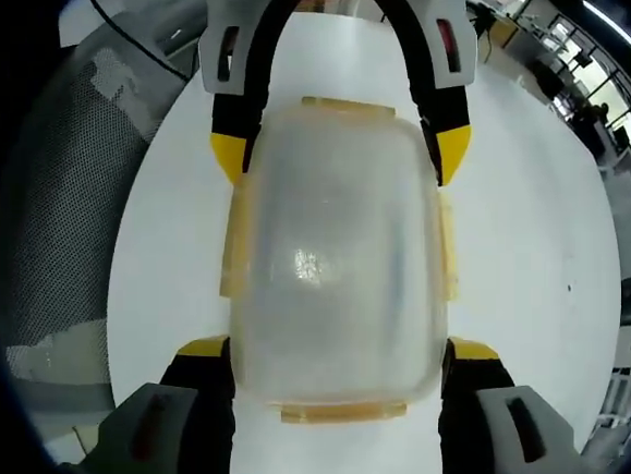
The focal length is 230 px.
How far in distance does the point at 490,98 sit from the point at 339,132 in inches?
13.66

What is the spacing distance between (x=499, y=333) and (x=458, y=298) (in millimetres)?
75

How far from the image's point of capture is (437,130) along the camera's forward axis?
0.091 metres

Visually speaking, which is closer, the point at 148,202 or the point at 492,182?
the point at 148,202

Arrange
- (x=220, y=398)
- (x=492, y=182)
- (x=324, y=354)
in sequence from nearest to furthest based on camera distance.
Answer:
(x=220, y=398)
(x=324, y=354)
(x=492, y=182)

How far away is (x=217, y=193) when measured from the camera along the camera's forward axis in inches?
7.42

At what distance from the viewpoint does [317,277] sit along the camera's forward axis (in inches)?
5.84

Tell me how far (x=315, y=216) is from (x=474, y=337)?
18.5cm

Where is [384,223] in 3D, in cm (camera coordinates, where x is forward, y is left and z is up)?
(15.7, -4.8, 0.9)

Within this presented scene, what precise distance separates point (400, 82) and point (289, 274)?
28.3 centimetres

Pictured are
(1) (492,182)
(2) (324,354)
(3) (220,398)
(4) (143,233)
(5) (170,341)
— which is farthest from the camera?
(1) (492,182)

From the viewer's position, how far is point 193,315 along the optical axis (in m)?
0.161

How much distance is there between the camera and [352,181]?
0.163 m

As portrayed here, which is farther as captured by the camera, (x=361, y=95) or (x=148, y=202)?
(x=361, y=95)

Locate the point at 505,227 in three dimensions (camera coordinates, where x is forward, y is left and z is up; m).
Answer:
(0.196, -0.213, 0.012)

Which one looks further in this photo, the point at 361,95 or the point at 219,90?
the point at 361,95

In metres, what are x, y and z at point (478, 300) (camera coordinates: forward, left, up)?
(0.174, -0.155, -0.061)

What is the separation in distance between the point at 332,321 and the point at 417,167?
5.31 inches

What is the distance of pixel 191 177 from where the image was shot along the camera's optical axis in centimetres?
19.2

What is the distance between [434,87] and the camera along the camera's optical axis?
0.076 m

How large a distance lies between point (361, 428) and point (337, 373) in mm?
78

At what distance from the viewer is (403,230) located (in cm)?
15.6

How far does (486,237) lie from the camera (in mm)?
191
